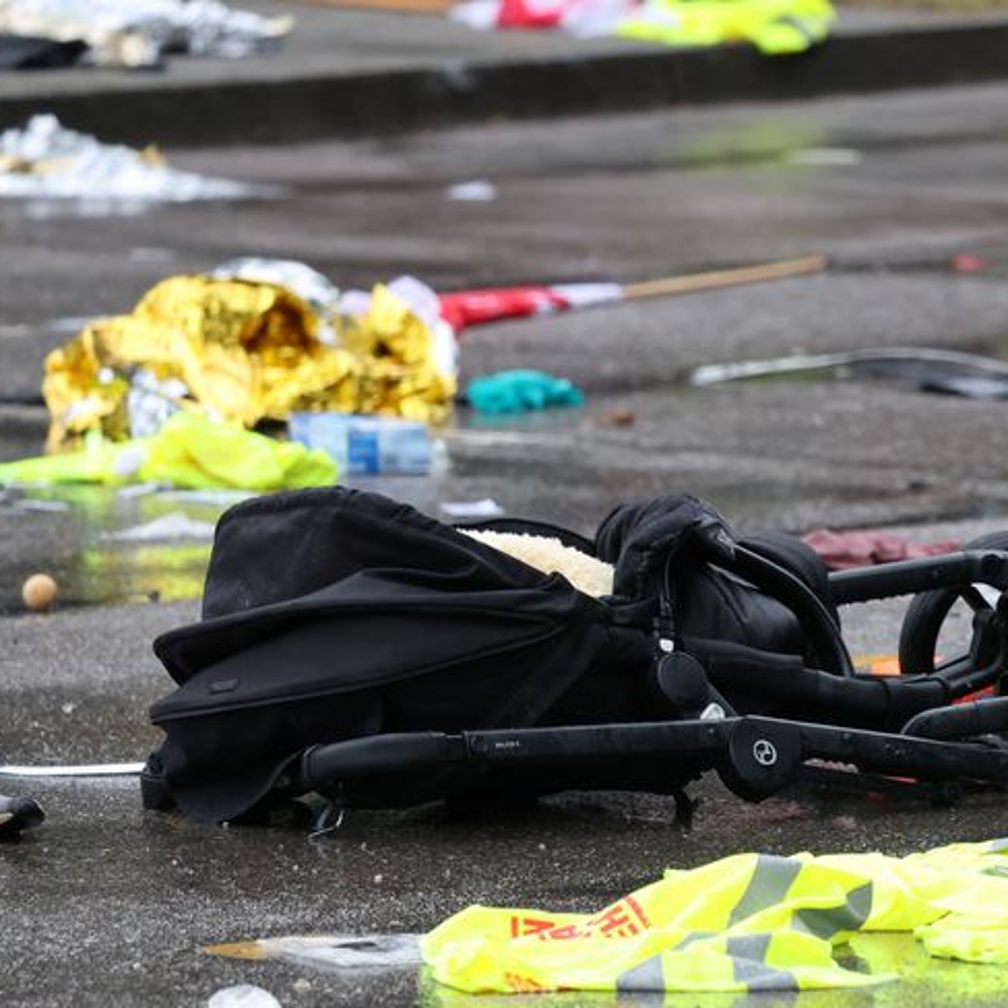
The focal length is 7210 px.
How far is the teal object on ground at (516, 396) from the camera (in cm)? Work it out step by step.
Endpoints: (463, 397), (578, 386)
Actual size: about 31.1 cm
Size in pixels = sqrt((578 - 463)^2 + (397 - 386)^2) = 116 px
Depth = focal length * actual size / size in pixels = 7210 * 31.1 / 116 = 1933.0 cm
